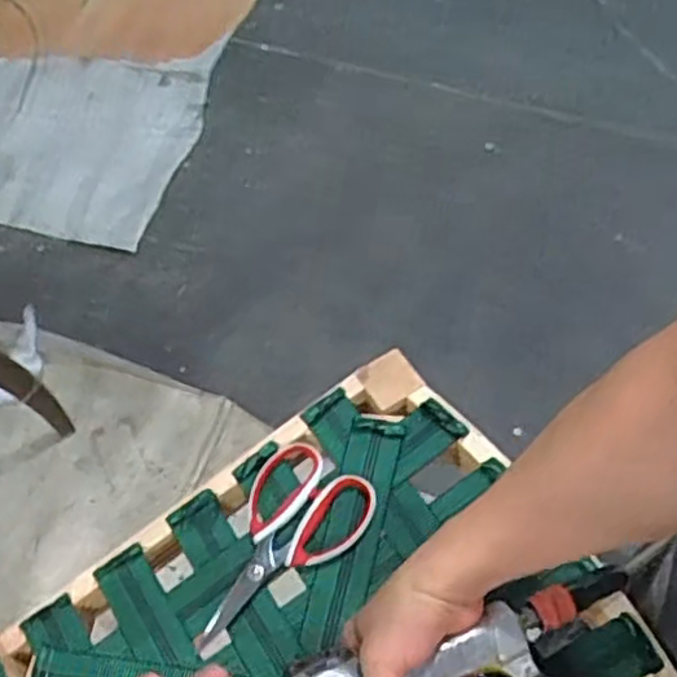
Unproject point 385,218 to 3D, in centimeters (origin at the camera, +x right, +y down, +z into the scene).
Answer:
(10.0, -26.8, 183.4)

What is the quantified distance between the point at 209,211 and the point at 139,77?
45.0cm

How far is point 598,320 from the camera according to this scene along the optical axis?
171.3 centimetres

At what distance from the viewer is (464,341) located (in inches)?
69.75

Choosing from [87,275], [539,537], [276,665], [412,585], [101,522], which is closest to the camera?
[539,537]

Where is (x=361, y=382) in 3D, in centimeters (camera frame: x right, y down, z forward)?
(1.9, 4.1, 71.4)

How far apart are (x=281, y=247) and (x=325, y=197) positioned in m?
0.17

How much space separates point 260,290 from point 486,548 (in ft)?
4.23

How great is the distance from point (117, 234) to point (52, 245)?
152mm

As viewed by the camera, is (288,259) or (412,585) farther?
(288,259)

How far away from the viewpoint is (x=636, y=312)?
5.651ft

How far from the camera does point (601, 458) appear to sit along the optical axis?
44.1cm

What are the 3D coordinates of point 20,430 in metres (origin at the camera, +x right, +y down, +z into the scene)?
(-0.628, 0.180, 1.489)

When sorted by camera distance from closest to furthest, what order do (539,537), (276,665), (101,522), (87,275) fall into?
(539,537) → (276,665) → (101,522) → (87,275)

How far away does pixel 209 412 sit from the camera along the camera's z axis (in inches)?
58.42

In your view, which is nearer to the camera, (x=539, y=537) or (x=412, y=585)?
(x=539, y=537)

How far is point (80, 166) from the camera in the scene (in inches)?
72.45

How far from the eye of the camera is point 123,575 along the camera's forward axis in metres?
0.63

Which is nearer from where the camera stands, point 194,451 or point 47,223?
point 194,451

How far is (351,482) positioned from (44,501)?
0.97 metres

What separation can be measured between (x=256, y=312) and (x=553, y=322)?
63.1 cm

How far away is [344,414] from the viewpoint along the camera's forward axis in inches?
27.32

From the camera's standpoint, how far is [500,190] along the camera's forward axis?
1.77 metres
